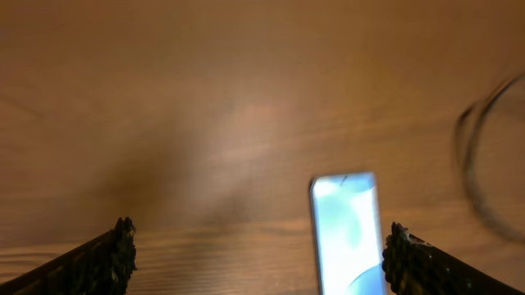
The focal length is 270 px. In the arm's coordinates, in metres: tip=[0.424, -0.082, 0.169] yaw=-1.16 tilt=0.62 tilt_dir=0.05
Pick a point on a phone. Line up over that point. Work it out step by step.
Phone: pixel (343, 195)
Spot straight below the gripper: (217, 201)
Gap right in the image ≈ 0.136 m
Gap up in the image ≈ 0.006 m
Image right, in the arm's axes = (cos(yaw), sin(yaw)) = (cos(-1.16), sin(-1.16)) = (0.399, -0.917)
Image up, in the arm's axes = (-sin(yaw), cos(yaw)) = (0.917, 0.399)
Move = gap right × image right + gap up × image up = 0.136 × (0.399, -0.917) + 0.006 × (0.917, 0.399) = (0.060, -0.122) m
Target = tip + move = (0.424, -0.082) + (0.060, -0.122) = (0.484, -0.204) m
Distance to move = √(0.060² + (-0.122)²) = 0.136 m
Lined up to begin with (within 0.02 m)? 0.136 ≥ 0.02, so no
